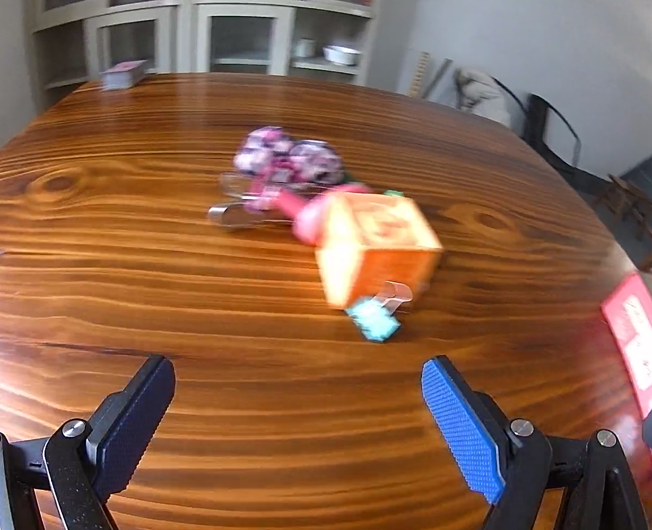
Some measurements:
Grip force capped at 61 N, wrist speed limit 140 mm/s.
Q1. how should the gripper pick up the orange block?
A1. Close the pads on two opposite sides and lift slowly, since other items are right up against it.

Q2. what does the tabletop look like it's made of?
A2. It looks like wood with a strong dark grain and a glossy finish.

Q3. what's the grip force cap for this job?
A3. 61 N

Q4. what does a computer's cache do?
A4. It keeps frequently used data close at hand so it can be fetched faster.

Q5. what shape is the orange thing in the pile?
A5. roughly a cube

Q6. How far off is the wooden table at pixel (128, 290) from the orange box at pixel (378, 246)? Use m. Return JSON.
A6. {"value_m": 0.159}

